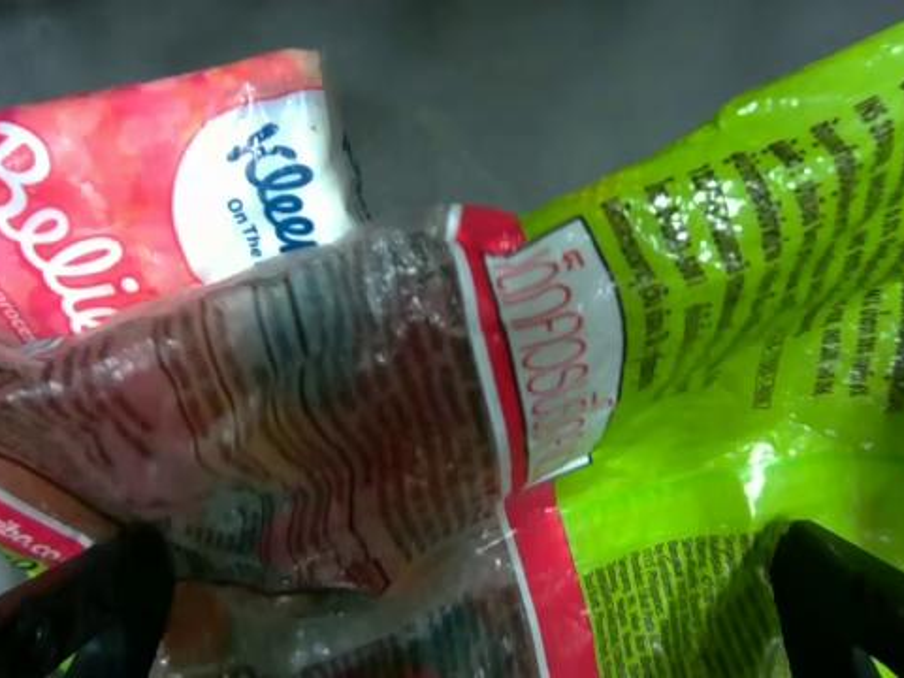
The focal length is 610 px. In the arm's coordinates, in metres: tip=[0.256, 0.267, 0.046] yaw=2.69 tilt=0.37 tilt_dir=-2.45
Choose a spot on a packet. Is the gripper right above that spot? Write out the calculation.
Packet: at (72, 206)
Where the gripper would land: (467, 551)
Offset right in the image ~ -0.059 m
Offset up in the image ~ 0.053 m
Image right, in the arm's axes = (cos(yaw), sin(yaw)) = (cos(2.69), sin(2.69)) = (-0.900, 0.436)
Image up, in the arm's axes = (-sin(yaw), cos(yaw)) = (-0.436, -0.900)
Move = offset right * image right + offset up * image up = -0.059 * (-0.900, 0.436) + 0.053 * (-0.436, -0.900) = (0.030, -0.073) m
Target = tip + move = (0.256, 0.267) + (0.030, -0.073) = (0.286, 0.194) m
Length of the move = sqrt(0.030**2 + (-0.073)**2) = 0.079 m
Lined up (within 0.02 m)? 0.079 >= 0.02, so no
